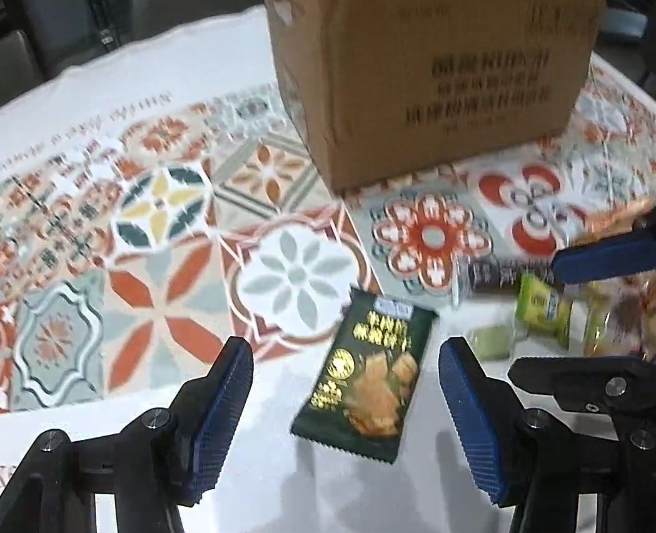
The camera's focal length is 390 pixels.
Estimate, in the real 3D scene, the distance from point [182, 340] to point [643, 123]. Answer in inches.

roughly 20.2 in

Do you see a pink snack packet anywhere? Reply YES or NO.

NO

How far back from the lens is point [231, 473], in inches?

roughly 6.8 in

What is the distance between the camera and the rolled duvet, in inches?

no rolled duvet visible

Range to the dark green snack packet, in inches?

roughly 7.3 in

